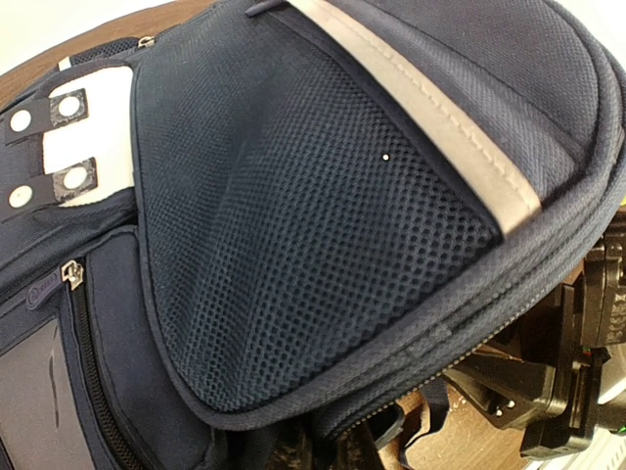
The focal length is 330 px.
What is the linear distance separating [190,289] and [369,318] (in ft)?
0.194

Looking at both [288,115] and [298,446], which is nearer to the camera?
[298,446]

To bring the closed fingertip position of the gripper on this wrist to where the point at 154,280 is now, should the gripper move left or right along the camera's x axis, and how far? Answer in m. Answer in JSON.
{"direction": "left", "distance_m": 0.060}

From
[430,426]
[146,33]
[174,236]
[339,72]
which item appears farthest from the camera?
[146,33]

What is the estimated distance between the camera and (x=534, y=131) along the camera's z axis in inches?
2.43

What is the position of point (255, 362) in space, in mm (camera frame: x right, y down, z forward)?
(-16, 28, 74)

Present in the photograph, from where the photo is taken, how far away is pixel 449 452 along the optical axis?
0.215m

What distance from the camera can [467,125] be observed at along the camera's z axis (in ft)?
0.213

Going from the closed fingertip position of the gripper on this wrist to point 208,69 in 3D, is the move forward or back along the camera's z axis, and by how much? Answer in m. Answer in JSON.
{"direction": "forward", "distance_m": 0.035}

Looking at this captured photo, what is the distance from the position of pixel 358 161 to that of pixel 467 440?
0.257 m

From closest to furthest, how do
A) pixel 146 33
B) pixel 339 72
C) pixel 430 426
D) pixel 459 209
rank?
pixel 459 209 → pixel 339 72 → pixel 430 426 → pixel 146 33

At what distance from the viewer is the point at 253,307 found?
0.257ft

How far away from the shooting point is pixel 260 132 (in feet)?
0.314

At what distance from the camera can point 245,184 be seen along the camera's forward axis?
9.2cm

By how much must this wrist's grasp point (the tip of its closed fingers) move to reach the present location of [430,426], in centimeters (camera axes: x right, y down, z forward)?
(8.5, 8.9, 12.8)

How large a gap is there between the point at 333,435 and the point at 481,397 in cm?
13.1

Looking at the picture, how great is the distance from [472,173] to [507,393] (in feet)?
0.389

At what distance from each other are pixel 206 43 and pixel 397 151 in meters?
0.130

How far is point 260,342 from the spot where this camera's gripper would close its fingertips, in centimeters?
3.8

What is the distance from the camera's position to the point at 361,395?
0.068 metres

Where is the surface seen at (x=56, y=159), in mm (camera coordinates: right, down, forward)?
(-156, -50, 146)

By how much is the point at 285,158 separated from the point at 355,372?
55 millimetres

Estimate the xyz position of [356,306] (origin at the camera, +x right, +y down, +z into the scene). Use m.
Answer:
(0.007, 0.013, 0.066)

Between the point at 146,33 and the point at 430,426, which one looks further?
the point at 146,33

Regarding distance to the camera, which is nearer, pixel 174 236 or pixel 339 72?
pixel 339 72

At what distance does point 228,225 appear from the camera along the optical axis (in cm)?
9.2

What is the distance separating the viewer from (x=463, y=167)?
6.2cm
